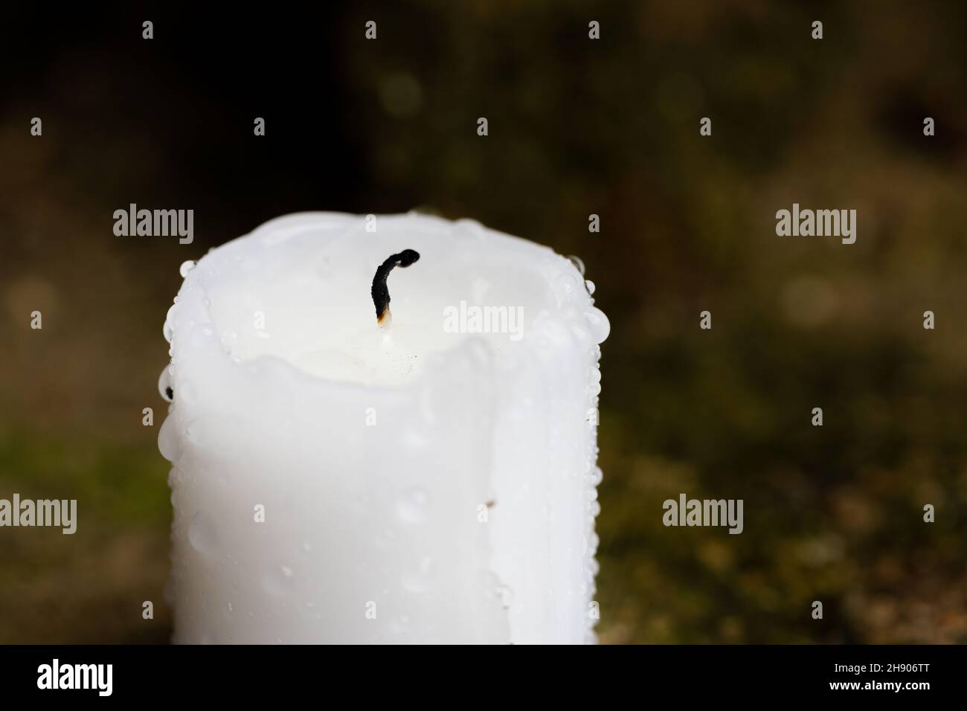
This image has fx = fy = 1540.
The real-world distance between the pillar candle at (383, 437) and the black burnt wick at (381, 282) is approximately 2.6 cm.
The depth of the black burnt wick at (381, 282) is 20.7 cm.
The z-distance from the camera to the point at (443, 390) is 19.1 cm.
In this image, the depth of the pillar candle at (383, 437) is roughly 19.1 cm.
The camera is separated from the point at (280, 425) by 19.2 cm.
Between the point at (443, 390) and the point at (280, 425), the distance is 2.1 cm.
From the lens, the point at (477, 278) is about 21.8 cm away.
